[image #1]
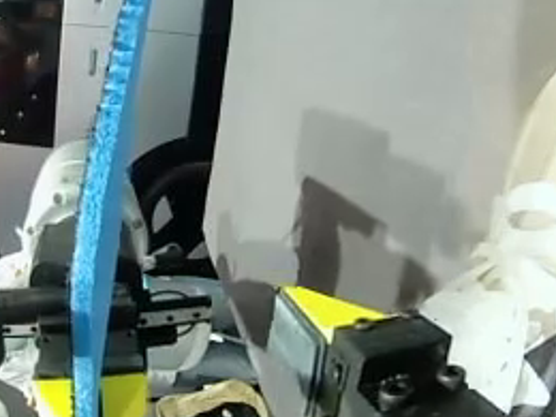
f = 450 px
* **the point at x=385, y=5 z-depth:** 40 cm
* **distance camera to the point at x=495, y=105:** 29 cm
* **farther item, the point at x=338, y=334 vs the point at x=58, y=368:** the point at x=58, y=368
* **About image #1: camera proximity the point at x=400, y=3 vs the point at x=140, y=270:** the point at x=140, y=270
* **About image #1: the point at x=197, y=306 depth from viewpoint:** 25 cm
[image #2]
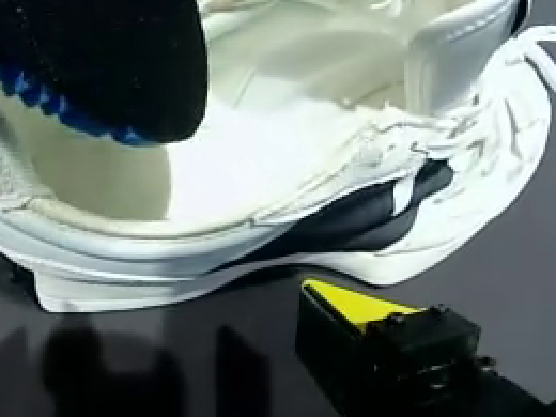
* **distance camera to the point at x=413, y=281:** 22 cm
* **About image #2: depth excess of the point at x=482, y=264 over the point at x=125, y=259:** 11 cm
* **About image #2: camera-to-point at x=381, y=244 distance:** 19 cm
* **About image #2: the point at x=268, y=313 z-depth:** 20 cm
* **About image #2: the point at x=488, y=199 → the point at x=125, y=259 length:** 16 cm
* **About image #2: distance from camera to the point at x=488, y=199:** 20 cm
